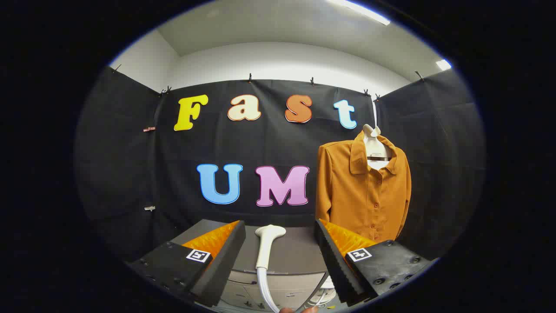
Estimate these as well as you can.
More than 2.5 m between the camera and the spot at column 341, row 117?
No.

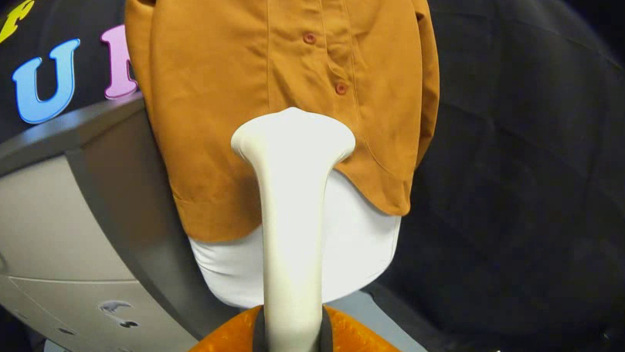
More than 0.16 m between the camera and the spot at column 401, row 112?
Yes.

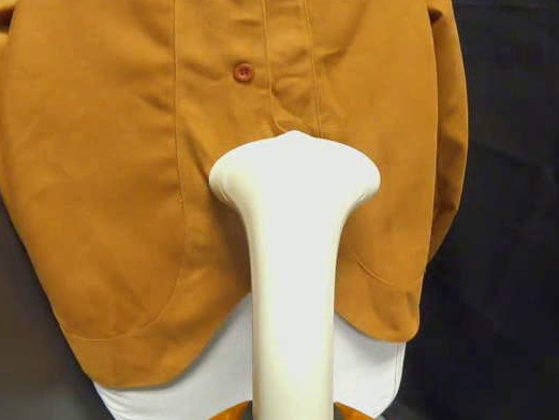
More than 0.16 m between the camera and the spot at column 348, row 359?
Yes.

